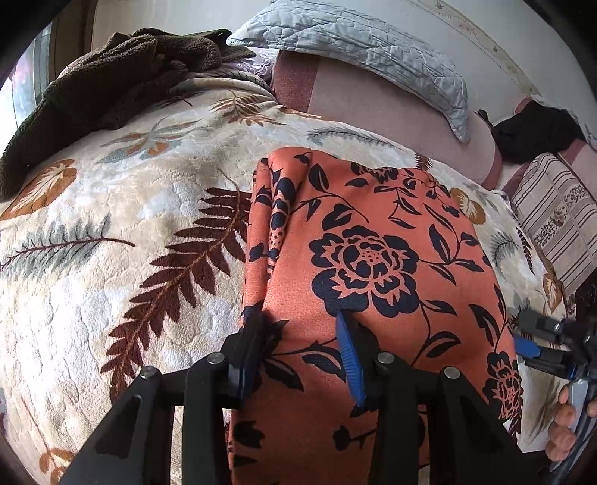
How far is the surface at <238, 439> from me, looking through this camera in cm? -> roughly 7.4 cm
Tell me the distance from the camera to the leaf-patterned blanket at pixel <112, 231>. Measure in cm. -> roughly 14.1 cm
